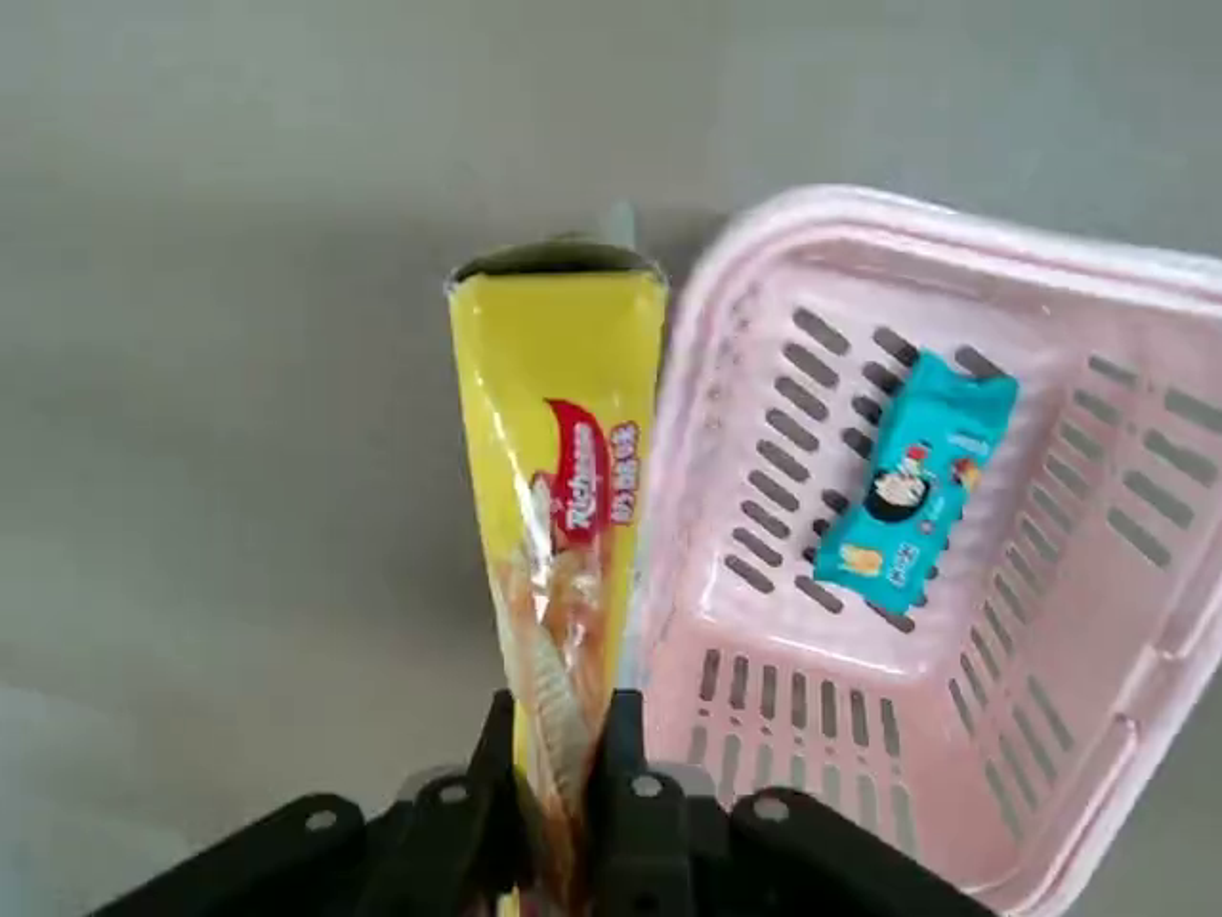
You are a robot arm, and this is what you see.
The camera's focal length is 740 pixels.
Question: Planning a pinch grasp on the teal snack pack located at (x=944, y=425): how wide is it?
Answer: about 4.9 centimetres

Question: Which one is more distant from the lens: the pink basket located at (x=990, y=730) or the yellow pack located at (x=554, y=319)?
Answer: the pink basket

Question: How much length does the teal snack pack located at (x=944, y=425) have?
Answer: about 12.0 centimetres

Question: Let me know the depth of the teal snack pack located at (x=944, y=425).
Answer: about 35.0 centimetres

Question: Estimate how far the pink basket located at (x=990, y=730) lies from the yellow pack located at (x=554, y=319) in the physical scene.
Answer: about 33.9 centimetres

